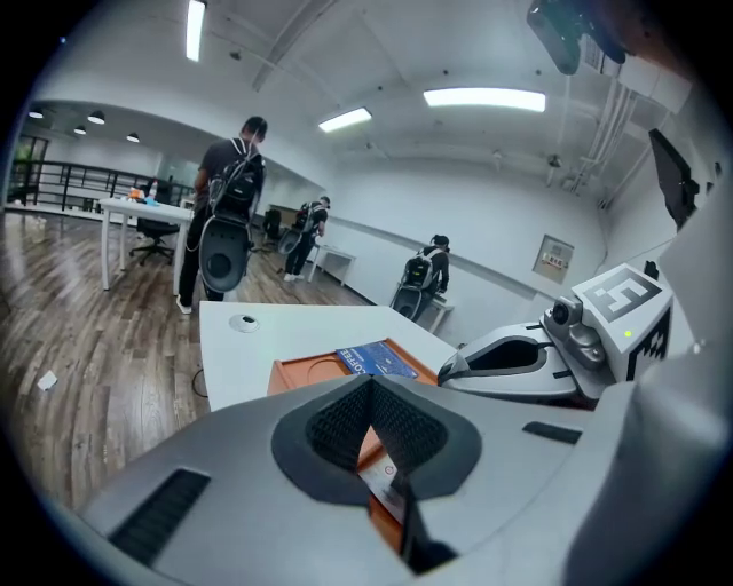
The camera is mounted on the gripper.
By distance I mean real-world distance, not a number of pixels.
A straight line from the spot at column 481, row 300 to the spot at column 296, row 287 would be 2.90 m long.
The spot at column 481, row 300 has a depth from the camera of 2.32 m.
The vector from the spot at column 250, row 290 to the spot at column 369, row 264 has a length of 2.30 m.
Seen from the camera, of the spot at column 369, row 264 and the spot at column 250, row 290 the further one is the spot at column 369, row 264.
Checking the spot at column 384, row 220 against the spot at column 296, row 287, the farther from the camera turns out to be the spot at column 384, row 220.
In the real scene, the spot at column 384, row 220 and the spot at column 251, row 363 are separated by 3.53 m, point to point.
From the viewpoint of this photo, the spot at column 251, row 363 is 0.24 m away.
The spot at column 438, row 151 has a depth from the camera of 2.48 m.
